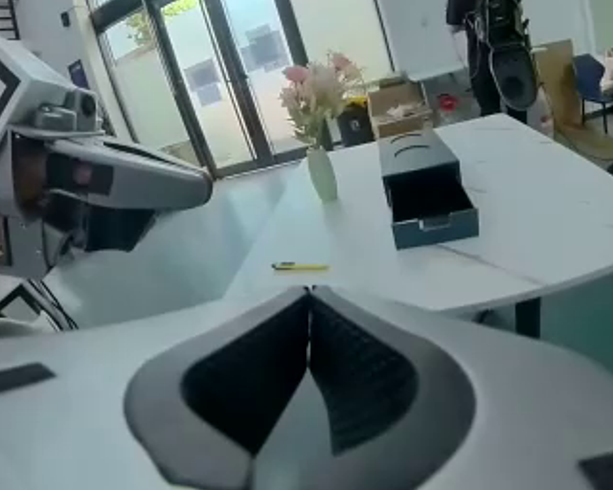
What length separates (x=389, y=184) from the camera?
21.02 inches

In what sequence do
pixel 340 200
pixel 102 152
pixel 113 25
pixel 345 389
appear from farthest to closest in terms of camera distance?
pixel 113 25 → pixel 340 200 → pixel 102 152 → pixel 345 389

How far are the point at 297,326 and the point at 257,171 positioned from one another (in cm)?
359.3

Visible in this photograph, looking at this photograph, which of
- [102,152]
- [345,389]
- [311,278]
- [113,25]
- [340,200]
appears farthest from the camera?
[113,25]

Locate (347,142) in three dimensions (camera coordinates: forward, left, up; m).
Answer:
(2.905, -0.442, 1.070)

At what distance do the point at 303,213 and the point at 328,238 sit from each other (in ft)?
0.421

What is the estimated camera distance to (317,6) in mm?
2358

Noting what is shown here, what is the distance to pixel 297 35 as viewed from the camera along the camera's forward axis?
255.0 cm

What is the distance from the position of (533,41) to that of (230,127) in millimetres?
3647

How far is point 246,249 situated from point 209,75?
7.357ft

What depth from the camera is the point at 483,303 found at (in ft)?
1.085

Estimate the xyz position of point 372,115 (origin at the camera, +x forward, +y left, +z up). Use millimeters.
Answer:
(2389, -612, 1150)

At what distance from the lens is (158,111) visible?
320.5cm

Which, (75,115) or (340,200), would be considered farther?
(340,200)

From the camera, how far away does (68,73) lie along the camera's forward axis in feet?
8.857

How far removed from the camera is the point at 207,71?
9.437 feet

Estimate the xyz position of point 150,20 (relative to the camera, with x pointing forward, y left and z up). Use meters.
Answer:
(2.484, 1.959, 2.526)

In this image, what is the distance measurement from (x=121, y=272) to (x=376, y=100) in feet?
8.953

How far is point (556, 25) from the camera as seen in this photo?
1831mm

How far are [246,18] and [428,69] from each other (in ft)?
6.901

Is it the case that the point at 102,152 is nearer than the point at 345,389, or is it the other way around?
the point at 345,389

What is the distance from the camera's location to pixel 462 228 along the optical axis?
412mm

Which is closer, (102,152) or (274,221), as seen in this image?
(102,152)
